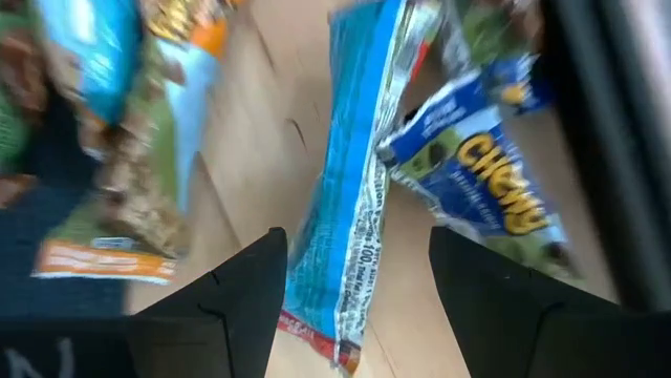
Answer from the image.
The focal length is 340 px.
**Question:** Knock the dark blue bar at pixel column 474, row 166 into the light blue bar at pixel column 354, row 180: which way does the light blue bar at pixel column 354, row 180 go on camera, right or left?
**Answer:** left

**Question:** A guess about which side of the light blue bar at pixel column 354, row 180 the dark blue bar at pixel column 474, row 166 is on turned out incorrect. Which side was guessed, right or left?
**Answer:** left

